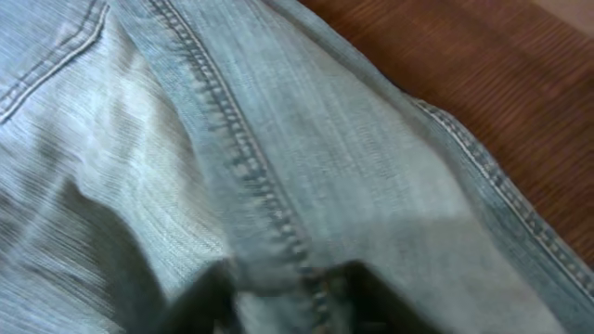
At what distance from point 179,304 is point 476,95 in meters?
0.18

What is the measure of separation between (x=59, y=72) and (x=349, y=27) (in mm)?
193

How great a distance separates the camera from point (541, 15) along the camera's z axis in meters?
0.18

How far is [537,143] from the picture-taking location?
0.512 ft

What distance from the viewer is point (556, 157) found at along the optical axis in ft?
0.50

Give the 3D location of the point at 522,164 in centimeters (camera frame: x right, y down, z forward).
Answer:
(11.8, -0.1, 15.3)

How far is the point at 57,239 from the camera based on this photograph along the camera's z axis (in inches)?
6.62

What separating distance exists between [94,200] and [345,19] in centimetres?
19.3

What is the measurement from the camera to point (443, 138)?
157mm

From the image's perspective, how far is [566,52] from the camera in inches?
6.74

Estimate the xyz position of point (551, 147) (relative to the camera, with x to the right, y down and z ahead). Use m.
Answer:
(0.134, -0.010, 0.155)

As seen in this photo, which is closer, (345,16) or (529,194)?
(529,194)

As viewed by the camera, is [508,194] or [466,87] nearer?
[508,194]

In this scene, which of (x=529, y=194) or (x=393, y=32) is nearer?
(x=529, y=194)

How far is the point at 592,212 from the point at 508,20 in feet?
0.39

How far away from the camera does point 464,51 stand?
17.9 cm

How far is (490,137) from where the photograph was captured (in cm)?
16.0
